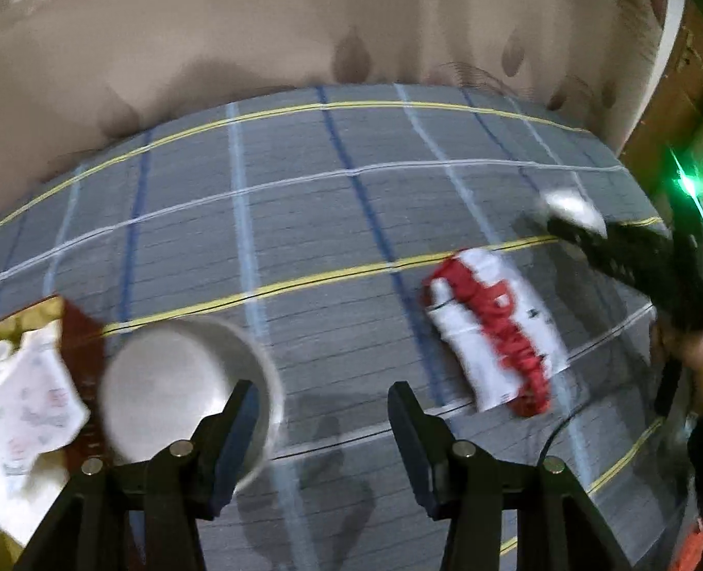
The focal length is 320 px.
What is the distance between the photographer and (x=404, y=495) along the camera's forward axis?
0.508 feet

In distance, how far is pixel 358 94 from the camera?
1.094 ft

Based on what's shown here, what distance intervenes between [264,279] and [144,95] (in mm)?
264

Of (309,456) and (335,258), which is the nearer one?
(309,456)

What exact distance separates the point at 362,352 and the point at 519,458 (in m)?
0.134

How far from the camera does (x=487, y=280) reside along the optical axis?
0.202 meters

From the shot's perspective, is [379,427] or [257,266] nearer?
[379,427]

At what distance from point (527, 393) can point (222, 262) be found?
236 millimetres

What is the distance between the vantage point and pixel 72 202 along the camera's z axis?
247 mm

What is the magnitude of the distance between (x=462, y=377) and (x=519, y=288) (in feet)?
0.250

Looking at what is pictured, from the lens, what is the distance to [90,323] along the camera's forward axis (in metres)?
0.172

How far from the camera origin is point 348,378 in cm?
19.0

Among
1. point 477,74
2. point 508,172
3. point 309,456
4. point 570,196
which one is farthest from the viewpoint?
point 477,74

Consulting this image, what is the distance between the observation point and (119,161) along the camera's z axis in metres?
0.273

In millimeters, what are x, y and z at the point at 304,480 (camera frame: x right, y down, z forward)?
(-25, 113, 156)

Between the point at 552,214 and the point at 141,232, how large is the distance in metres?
0.362

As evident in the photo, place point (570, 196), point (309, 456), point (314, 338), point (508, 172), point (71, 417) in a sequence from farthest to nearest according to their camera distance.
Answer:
point (508, 172), point (570, 196), point (314, 338), point (309, 456), point (71, 417)

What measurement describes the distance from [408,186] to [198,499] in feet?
0.925

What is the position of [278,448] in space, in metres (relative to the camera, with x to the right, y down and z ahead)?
(-0.042, 0.096, 0.165)

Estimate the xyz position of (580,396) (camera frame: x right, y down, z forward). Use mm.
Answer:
(186, 84, 192)

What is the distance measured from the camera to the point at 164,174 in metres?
0.268

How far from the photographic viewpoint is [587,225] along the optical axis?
0.217m

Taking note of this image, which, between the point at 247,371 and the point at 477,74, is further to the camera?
the point at 477,74
